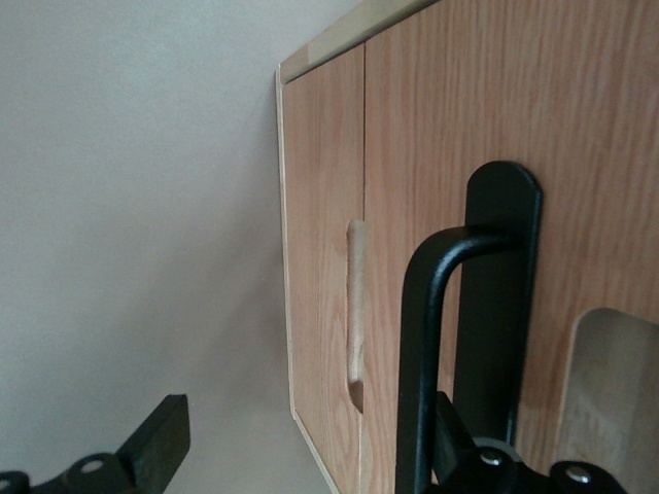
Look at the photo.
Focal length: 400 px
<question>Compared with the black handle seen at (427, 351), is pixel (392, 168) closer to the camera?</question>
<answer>No</answer>
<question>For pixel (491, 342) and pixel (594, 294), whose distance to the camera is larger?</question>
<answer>Pixel (491, 342)</answer>
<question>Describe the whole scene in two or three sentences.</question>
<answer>A light wooden cabinet-like piece with flat panels stands against a plain grey wall. A black handle with a long, rounded backplate is mounted on one panel, and there are cut-out openings in the wood. Black gripper fingers reach in from the bottom of the view.</answer>
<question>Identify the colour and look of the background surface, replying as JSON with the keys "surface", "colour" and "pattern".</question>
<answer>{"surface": "wall", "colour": "light grey", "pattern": "plain"}</answer>
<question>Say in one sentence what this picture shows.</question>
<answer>The picture shows a close view of a wooden cabinet-like front with a black handle, with a black gripper in front of it.</answer>
